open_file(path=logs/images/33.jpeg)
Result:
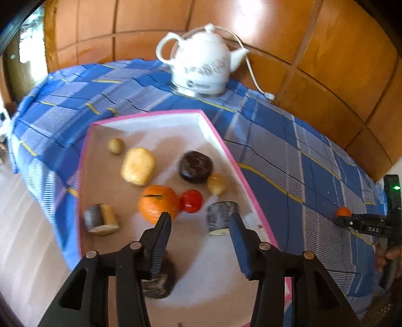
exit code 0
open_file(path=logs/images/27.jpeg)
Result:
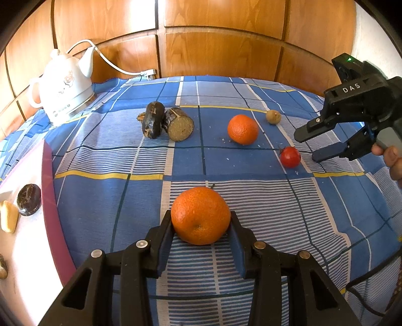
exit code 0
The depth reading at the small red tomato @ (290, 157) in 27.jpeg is 0.153m.
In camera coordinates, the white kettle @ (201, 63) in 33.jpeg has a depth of 0.280m.
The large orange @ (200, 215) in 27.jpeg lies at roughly 0.092m from the camera.
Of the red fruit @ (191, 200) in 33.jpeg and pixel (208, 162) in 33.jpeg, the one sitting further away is pixel (208, 162) in 33.jpeg.
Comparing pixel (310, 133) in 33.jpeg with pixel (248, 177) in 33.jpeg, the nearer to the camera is pixel (248, 177) in 33.jpeg.
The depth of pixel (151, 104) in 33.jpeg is 0.294m.
